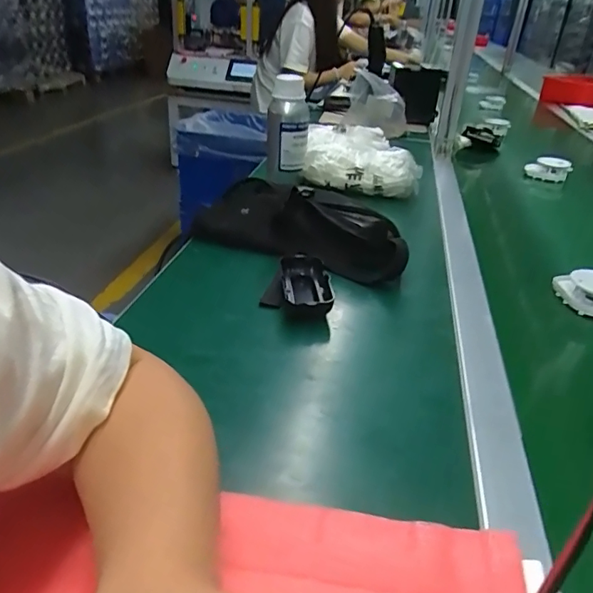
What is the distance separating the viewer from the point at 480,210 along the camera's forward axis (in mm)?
1338

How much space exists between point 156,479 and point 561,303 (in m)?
0.544

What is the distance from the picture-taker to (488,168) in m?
1.258

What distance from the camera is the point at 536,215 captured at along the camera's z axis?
113.7 cm

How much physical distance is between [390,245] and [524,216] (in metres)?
0.699

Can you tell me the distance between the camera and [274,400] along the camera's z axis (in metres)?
0.433

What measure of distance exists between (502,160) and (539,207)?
0.552ft

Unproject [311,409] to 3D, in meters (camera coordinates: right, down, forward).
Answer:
(0.013, 0.096, 0.427)

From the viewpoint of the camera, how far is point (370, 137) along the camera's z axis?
1.013 m

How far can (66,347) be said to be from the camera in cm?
27.4

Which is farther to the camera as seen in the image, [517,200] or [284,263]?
[517,200]

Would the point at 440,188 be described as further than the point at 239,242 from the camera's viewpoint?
Yes

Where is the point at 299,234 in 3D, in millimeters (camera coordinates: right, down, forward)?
(4, -82, 671)

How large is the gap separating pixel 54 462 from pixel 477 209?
127.6 cm

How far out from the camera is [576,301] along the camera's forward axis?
59.2 centimetres

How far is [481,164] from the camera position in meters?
1.281

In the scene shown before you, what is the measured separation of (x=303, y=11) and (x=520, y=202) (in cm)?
176.1

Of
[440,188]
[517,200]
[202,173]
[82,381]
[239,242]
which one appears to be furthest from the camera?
[202,173]

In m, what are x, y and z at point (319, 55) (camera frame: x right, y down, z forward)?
(0.124, -1.290, 2.702)

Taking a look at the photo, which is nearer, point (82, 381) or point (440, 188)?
point (82, 381)

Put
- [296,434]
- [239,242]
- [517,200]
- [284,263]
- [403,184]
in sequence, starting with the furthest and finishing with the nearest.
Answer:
[517,200], [403,184], [239,242], [284,263], [296,434]

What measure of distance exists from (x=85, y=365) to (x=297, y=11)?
260.2cm

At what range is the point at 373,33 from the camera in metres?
1.454
